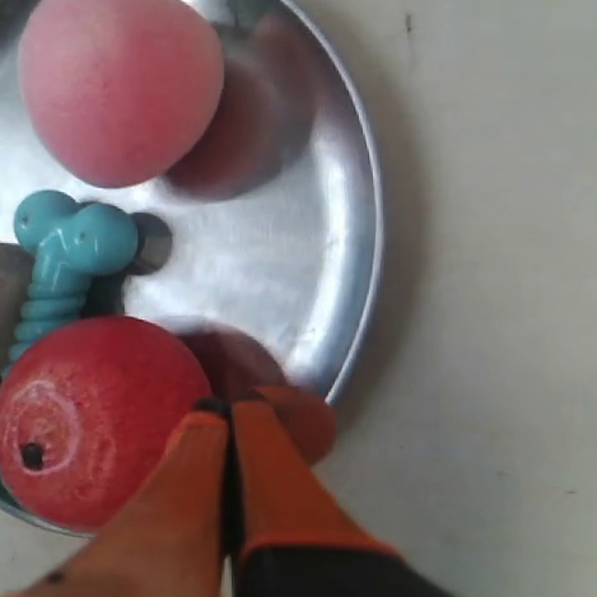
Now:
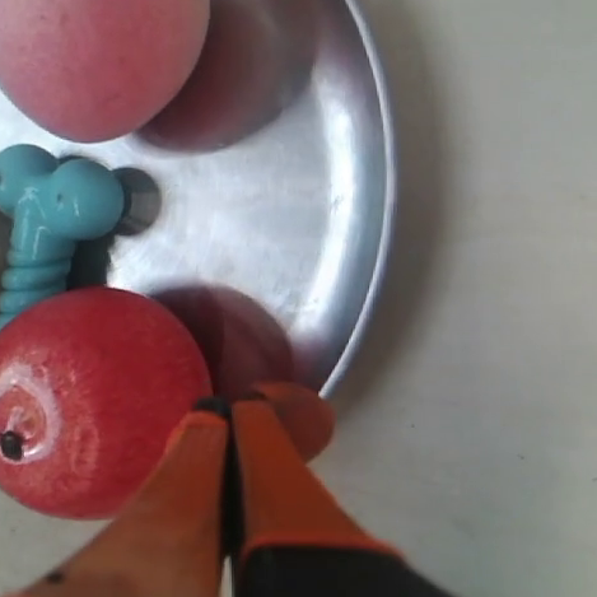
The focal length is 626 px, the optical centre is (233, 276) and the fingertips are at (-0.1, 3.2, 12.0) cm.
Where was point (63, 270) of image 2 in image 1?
[77, 303]
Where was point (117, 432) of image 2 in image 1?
[133, 442]
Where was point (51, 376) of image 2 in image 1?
[74, 389]
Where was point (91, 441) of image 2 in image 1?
[108, 450]
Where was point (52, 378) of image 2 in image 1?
[75, 391]
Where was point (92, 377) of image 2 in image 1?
[112, 391]
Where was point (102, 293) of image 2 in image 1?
[119, 320]
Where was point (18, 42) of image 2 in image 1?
[61, 100]
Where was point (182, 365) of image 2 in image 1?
[191, 386]
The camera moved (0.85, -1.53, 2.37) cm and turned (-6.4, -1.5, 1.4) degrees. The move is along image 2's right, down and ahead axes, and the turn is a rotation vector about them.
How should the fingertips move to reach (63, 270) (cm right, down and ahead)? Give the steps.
Same point in image 1: (77, 303)
Lens distortion: small
Corrected for the turn = (77, 303) rotated by (6.4, 1.5, -1.4) degrees = (94, 237)
Disparity in y = 237 - 270 = -33 px
Pixels from centre = 237 - 276 = -39 px
Depth = (focal length * move down - pixels from centre * move ahead) / disparity = (626 * (-1.53) - (-39) * 2.37) / (-33) = (-957.78 - (-92.43)) / (-33) = -865.35 / (-33) = 26.2 cm
Right of the camera = (x - centre x) * depth / focal length = (63 - 233) * 26.2 / 626 = -7.1 cm
Down from the camera = (y - centre y) * depth / focal length = (270 - 276) * 26.2 / 626 = -0.3 cm
From the fingertips = (right, down, depth) - fingertips = (-7.1, -0.3, 26.2) - (-0.1, 3.2, 12.0) = (-7.0, -3.5, 14.2) cm
Would the fingertips close on that exact spot? no
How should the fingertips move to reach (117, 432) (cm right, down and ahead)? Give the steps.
Same point in image 1: (133, 442)
Lens distortion: small
Corrected for the turn = (133, 442) rotated by (6.4, 1.5, -1.4) degrees = (155, 371)
Disparity in y = 371 - 432 = -61 px
Pixels from centre = 371 - 276 = 95 px
Depth = (focal length * move down - pixels from centre * move ahead) / disparity = (626 * (-1.53) - 95 * 2.37) / (-61) = (-957.78 - 225.15) / (-61) = -1182.93 / (-61) = 19.4 cm
Right of the camera = (x - centre x) * depth / focal length = (117 - 233) * 19.4 / 626 = -3.6 cm
Down from the camera = (y - centre y) * depth / focal length = (432 - 276) * 19.4 / 626 = 4.8 cm
From the fingertips = (right, down, depth) - fingertips = (-3.6, 4.8, 19.4) - (-0.1, 3.2, 12.0) = (-3.5, 1.6, 7.4) cm
Would the fingertips close on that exact spot? no
